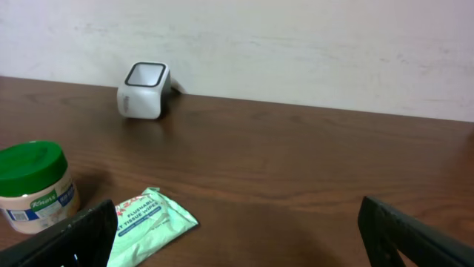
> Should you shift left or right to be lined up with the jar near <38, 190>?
left
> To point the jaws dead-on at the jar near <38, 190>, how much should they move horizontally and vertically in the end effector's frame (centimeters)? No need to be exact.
19 centimeters left, 8 centimeters down
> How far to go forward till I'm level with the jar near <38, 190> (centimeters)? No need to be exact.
about 11 centimeters
